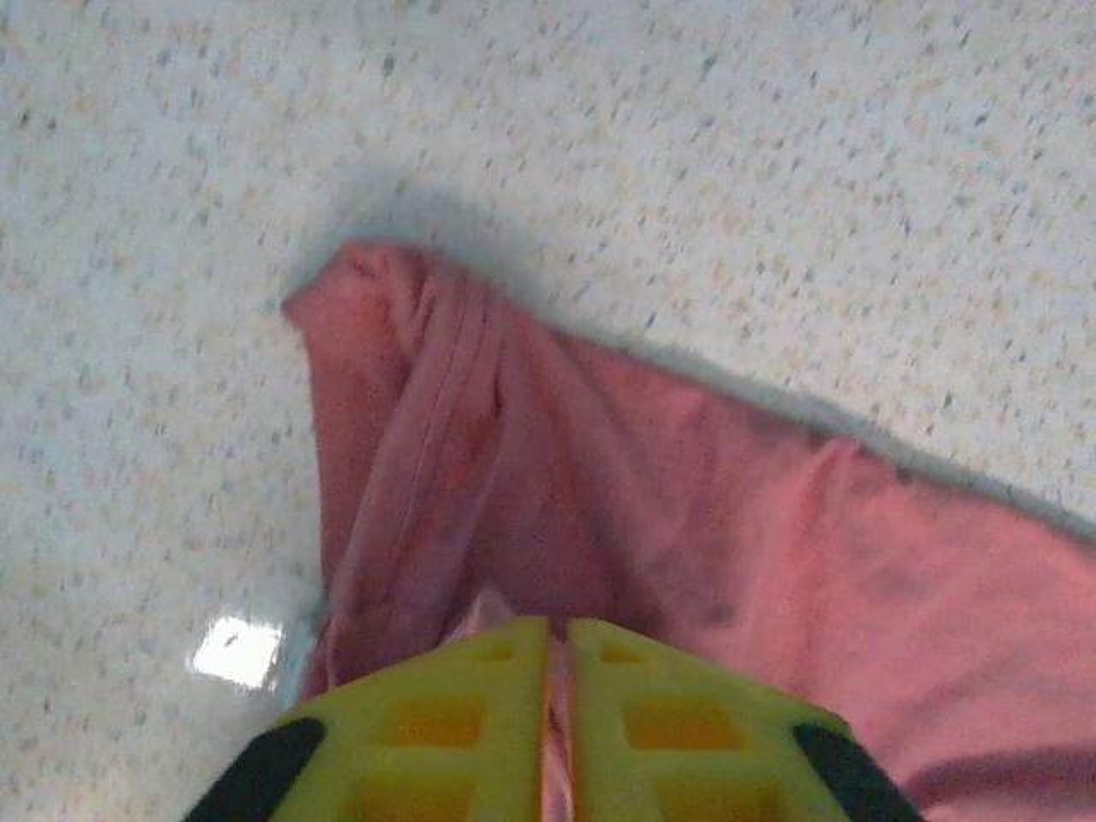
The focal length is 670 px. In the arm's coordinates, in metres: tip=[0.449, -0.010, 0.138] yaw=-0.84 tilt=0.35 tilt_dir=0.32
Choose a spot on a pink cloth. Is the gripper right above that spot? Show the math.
Pink cloth: at (507, 458)
Going straight down, the gripper lands at: (507, 473)
Error right in the image ≈ 0.000 m
Error up in the image ≈ 0.004 m
Image right, in the arm's axes = (cos(yaw), sin(yaw)) = (cos(-0.84), sin(-0.84)) = (0.667, -0.745)
Image up, in the arm's axes = (-sin(yaw), cos(yaw)) = (0.745, 0.667)
Move = error right * image right + error up * image up = 0.000 * (0.667, -0.745) + 0.004 * (0.745, 0.667) = (0.003, 0.003) m
New position = tip + move = (0.449, -0.010) + (0.003, 0.003) = (0.452, -0.007) m
Distance to move = sqrt(0.003^2 + 0.003^2) = 0.004 m
Lined up (within 0.02 m)? 0.004 < 0.02, so yes
